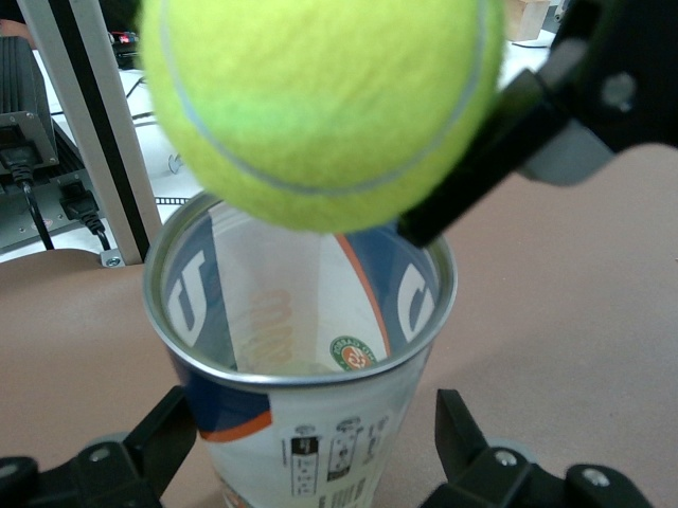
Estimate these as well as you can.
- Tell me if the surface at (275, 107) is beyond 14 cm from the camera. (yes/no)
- No
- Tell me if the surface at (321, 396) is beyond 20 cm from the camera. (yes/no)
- No
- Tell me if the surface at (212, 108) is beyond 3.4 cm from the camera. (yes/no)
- Yes
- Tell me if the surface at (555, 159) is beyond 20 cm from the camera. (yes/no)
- No
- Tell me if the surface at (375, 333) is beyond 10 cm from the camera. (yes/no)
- Yes
